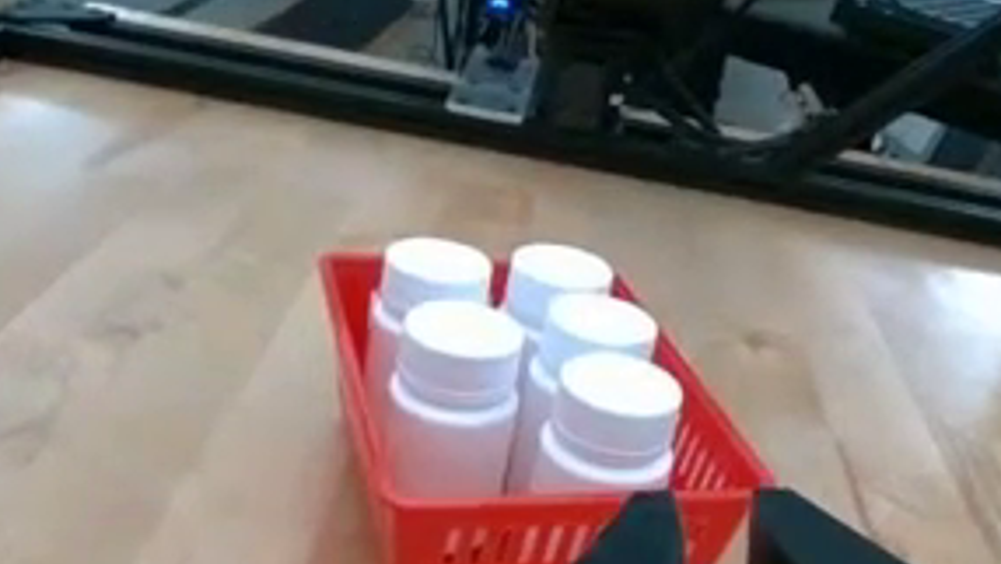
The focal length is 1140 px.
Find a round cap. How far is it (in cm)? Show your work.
Location: (617, 404)
Edges: (559, 393), (678, 423)
Apparent span = √((678 - 559)² + (423 - 393)²) = 123 px
Physical span ≈ 3.4 cm
Distance from the camera = focal length × physical span / apparent span = 1140 × 3.4 / 123 = 31.5 cm
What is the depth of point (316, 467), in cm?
38.1
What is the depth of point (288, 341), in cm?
45.3
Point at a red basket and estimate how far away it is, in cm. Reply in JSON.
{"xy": [477, 555], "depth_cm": 30.1}
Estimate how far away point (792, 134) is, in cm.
74.7
